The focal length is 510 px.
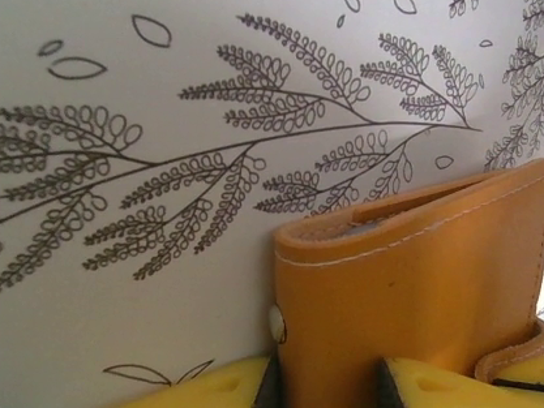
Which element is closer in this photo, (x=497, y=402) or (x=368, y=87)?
(x=497, y=402)

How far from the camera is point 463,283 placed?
0.10 meters

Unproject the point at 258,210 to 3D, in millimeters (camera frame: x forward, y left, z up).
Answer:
(83, 2, -1)

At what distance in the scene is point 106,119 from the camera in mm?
64

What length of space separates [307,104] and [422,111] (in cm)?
3.0

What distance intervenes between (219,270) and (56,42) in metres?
0.04

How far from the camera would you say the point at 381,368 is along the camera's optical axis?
0.09m

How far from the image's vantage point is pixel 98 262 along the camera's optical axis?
69 mm

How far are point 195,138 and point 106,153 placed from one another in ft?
0.04

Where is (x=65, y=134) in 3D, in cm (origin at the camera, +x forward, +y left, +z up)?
(6.2, 2.4, 0.8)

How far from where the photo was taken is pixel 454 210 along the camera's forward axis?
94 millimetres

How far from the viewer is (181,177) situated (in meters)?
0.07

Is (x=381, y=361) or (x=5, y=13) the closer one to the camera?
(x=5, y=13)

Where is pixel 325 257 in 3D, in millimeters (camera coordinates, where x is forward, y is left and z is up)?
(81, -9, -8)

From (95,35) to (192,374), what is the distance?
0.176 feet

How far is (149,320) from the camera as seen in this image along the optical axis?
77mm

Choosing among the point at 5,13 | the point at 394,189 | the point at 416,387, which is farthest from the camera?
the point at 394,189

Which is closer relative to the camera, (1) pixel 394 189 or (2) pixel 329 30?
(2) pixel 329 30

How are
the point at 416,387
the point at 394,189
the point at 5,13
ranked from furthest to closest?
the point at 394,189, the point at 416,387, the point at 5,13

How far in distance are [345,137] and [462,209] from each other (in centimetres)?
2.8

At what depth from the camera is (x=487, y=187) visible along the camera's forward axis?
99 mm

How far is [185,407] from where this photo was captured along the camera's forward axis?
73mm

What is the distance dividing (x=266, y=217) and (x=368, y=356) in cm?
3.2
